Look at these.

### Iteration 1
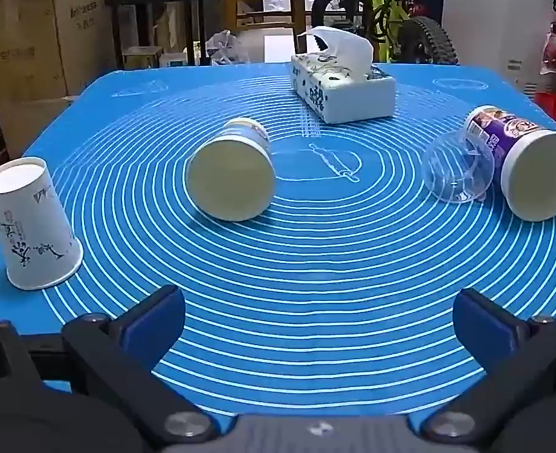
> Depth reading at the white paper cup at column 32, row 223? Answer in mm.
~275 mm.
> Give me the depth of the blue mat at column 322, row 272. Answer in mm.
~309 mm.
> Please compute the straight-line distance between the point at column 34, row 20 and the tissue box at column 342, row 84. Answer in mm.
~690 mm.
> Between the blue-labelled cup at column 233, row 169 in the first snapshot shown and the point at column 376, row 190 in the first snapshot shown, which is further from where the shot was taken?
The point at column 376, row 190 in the first snapshot shown.

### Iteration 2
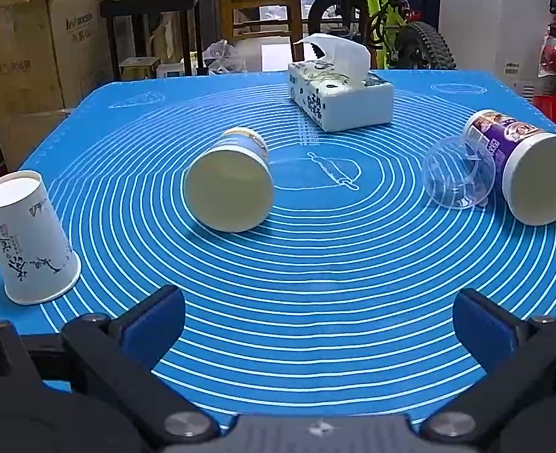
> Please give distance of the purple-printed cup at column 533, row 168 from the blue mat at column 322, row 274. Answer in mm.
~183 mm.
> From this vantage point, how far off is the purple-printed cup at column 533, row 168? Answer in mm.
~308 mm.
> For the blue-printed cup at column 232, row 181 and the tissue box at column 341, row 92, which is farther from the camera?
The tissue box.

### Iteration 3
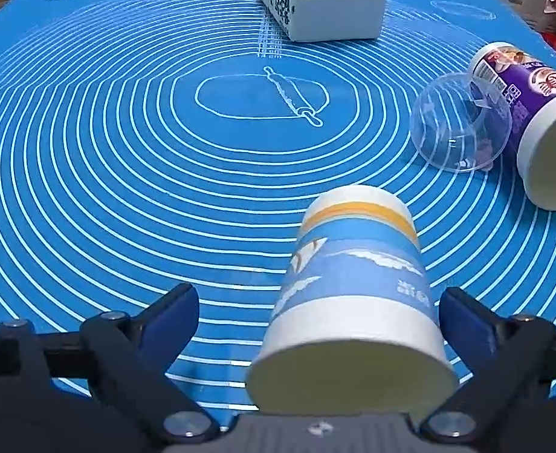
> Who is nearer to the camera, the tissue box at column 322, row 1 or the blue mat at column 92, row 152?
The blue mat.
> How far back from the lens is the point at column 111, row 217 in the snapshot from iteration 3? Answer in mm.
~229 mm.
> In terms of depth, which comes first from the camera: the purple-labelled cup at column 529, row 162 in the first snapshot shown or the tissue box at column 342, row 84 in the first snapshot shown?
The purple-labelled cup.
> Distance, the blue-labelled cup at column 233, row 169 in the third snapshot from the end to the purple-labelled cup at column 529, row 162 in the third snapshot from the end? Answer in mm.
~230 mm.
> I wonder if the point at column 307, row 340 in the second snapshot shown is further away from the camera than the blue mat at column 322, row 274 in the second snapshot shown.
No.
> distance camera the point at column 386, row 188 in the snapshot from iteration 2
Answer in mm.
~396 mm.
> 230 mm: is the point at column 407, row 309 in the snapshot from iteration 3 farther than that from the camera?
No.
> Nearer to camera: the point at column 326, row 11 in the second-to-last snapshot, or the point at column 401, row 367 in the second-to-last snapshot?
The point at column 401, row 367 in the second-to-last snapshot.
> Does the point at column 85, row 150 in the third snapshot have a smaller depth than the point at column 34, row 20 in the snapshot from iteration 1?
Yes.
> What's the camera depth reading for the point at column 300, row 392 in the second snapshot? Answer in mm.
~234 mm.
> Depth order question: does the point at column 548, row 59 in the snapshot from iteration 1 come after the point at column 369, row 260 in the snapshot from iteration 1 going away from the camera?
Yes.
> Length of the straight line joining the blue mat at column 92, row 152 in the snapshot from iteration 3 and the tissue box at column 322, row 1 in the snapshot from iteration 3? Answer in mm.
~224 mm.
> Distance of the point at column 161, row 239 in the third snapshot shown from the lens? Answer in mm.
~221 mm.
